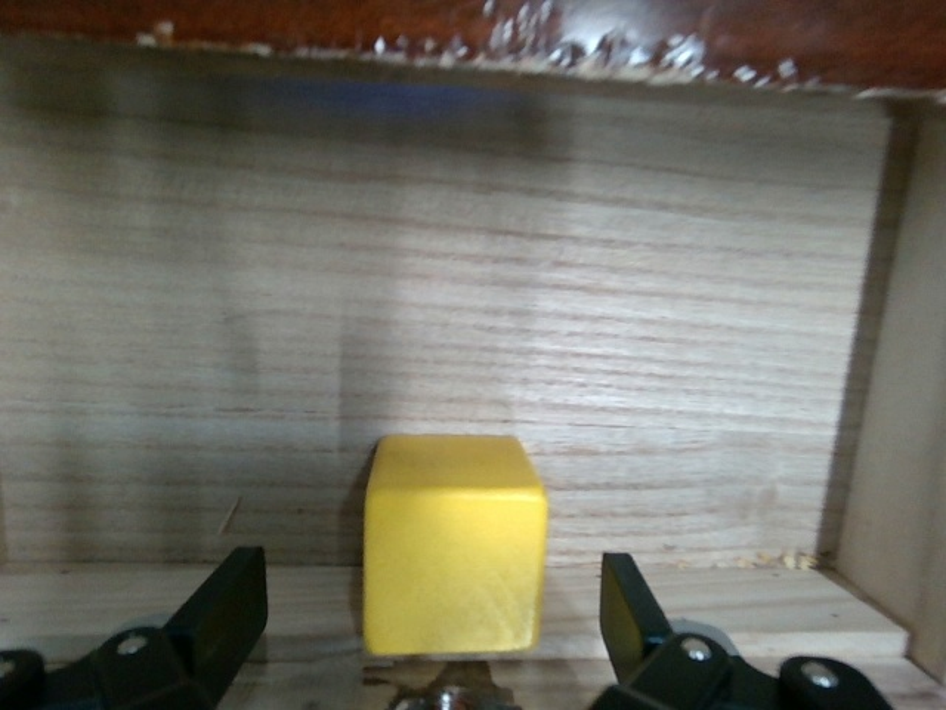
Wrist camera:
| depth to the yellow block (meters) | 0.150 |
| the yellow block width, estimated (meters) | 0.048 |
